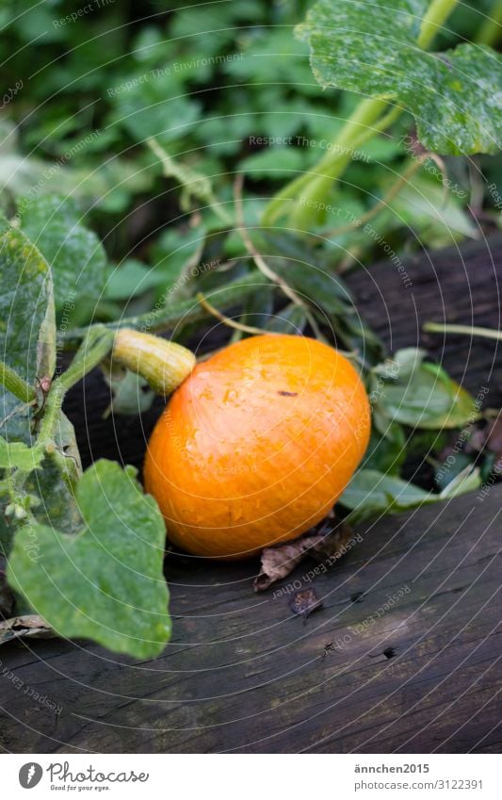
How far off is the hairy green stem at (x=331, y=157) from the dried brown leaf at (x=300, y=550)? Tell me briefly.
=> It's about 364 millimeters.
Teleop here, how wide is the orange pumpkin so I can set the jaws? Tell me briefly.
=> I'd put it at 164 millimeters.
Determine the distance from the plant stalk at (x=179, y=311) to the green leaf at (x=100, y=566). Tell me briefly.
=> I'd say 270 millimeters.
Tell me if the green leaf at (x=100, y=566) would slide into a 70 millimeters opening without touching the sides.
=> no
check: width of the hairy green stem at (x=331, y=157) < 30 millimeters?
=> yes
